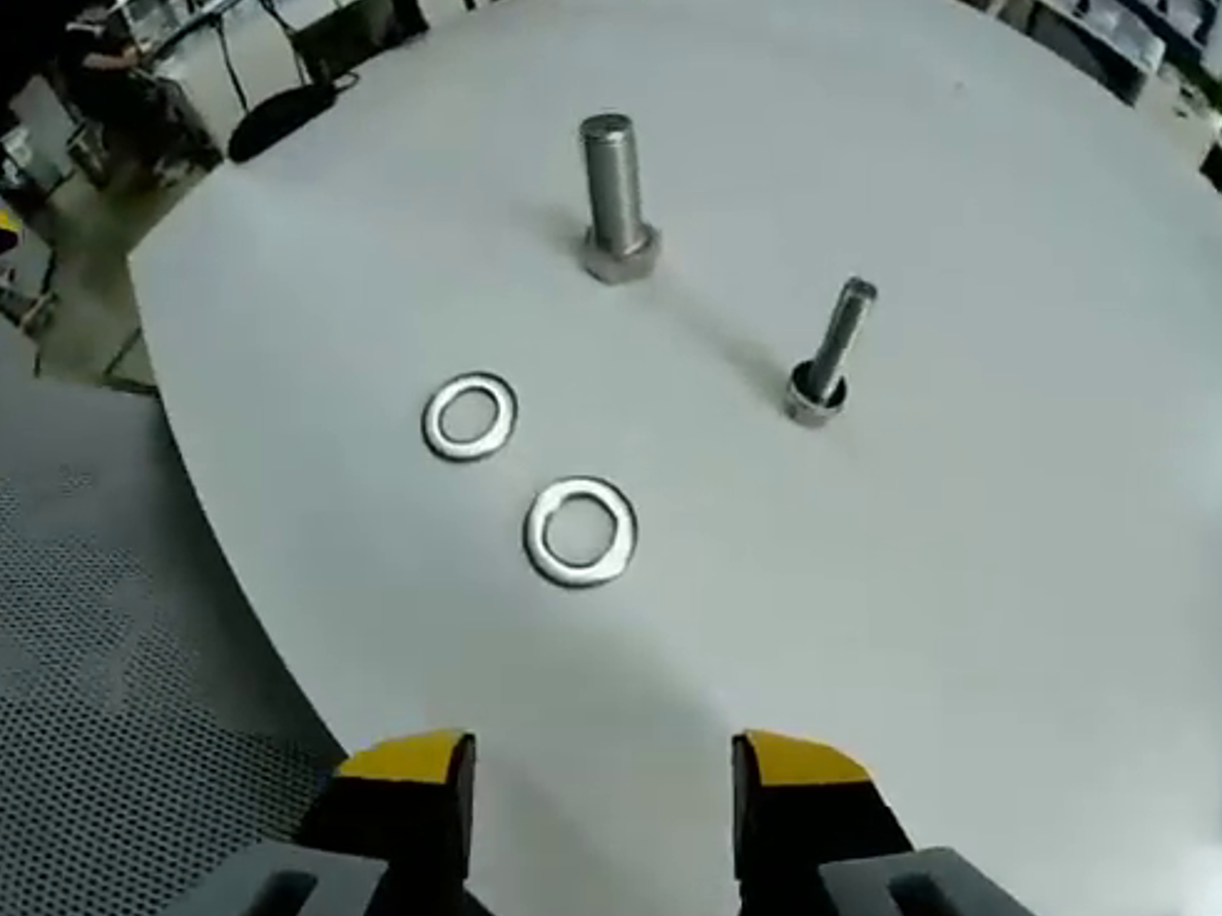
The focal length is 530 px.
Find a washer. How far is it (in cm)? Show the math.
Pixel: (571, 489)
Edge pixels: (526, 532), (635, 532)
Span in the image = 635 - 526 = 109 px
Actual span ≈ 3.4 cm
Depth = focal length · actual span / span in the image = 530 · 3.4 / 109 = 16.5 cm
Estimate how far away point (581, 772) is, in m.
0.141
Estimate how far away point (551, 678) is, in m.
0.152
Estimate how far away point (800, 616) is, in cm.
14.8
